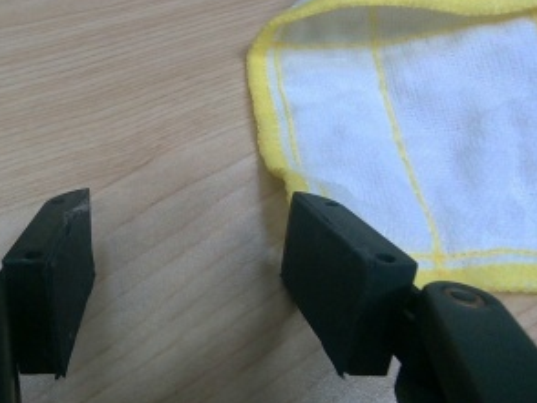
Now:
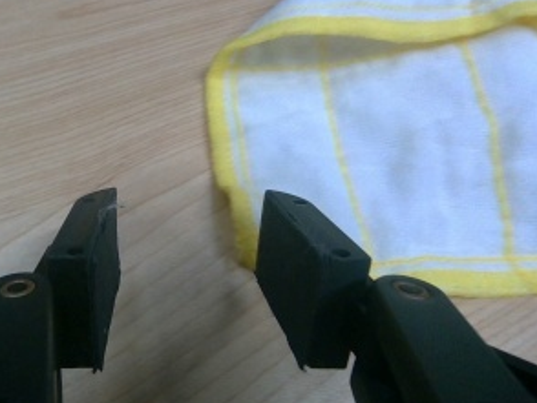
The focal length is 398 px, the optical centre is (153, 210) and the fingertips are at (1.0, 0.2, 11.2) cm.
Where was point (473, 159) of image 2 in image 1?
out of view
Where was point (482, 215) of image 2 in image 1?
out of view
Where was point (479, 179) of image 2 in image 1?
out of view
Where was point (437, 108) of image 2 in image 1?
[509, 87]
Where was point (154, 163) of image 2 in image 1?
[195, 145]
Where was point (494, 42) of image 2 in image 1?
out of view
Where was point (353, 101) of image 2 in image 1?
[411, 80]
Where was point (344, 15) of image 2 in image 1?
out of view
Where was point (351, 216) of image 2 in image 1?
[415, 203]
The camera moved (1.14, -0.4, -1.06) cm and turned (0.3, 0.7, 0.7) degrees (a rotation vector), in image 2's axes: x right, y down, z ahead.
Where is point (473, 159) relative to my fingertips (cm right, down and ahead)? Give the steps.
In image 1: out of view, so can't triangulate
Depth by eye ≈ 12.5 cm
Right of the camera = (x - centre x) × depth / focal length = (473 - 153) × 12.5 / 398 = 10.1 cm
Down from the camera = (y - centre y) × depth / focal length = (159 - 210) × 12.5 / 398 = -1.6 cm
Offset = (right, down, depth) - fingertips = (10.1, -1.6, 12.5) - (1.0, 0.2, 11.2) = (9.1, -1.8, 1.3) cm
Is that point where the fingertips would close? no
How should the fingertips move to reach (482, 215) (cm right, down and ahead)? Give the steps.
In image 1: out of view, so can't triangulate
Depth by eye ≈ 12.3 cm
Right of the camera = (x - centre x) × depth / focal length = (482 - 153) × 12.3 / 398 = 10.2 cm
Down from the camera = (y - centre y) × depth / focal length = (215 - 210) × 12.3 / 398 = 0.2 cm
Offset = (right, down, depth) - fingertips = (10.2, 0.2, 12.3) - (1.0, 0.2, 11.2) = (9.2, 0.0, 1.1) cm
Is that point where the fingertips would close? no
